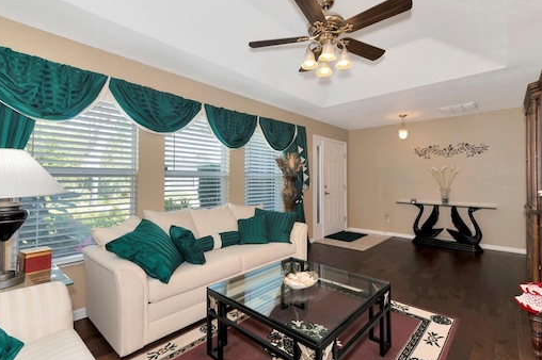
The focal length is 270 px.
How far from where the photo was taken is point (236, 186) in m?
4.01

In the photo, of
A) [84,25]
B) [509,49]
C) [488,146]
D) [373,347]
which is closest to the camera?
[373,347]

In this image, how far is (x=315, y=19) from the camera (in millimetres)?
1965

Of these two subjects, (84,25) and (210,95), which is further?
(210,95)

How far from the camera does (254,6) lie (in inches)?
117

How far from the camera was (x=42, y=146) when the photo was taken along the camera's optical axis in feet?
7.98

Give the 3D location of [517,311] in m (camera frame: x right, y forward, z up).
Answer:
(2.28, 2.34, -1.22)

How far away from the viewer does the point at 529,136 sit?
9.37 ft

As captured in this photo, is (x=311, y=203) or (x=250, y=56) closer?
(x=250, y=56)

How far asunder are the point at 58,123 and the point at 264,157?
9.01ft

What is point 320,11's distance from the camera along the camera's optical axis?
187cm

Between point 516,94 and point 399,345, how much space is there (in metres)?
4.16

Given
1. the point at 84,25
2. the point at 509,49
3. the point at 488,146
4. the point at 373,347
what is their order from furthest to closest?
the point at 488,146, the point at 509,49, the point at 84,25, the point at 373,347

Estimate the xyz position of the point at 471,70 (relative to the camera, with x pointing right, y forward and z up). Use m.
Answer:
(2.41, 3.27, 1.30)

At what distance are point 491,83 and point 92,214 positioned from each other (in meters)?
4.99

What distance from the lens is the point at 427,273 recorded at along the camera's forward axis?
341cm

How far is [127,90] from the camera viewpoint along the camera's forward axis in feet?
9.28

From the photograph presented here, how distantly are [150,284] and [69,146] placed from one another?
159 centimetres

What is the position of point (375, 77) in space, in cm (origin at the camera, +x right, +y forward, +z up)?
(153, 402, 149)

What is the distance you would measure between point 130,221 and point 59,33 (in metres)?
1.74

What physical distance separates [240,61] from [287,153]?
6.22ft

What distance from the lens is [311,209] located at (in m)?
5.34

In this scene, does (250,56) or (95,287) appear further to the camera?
(250,56)
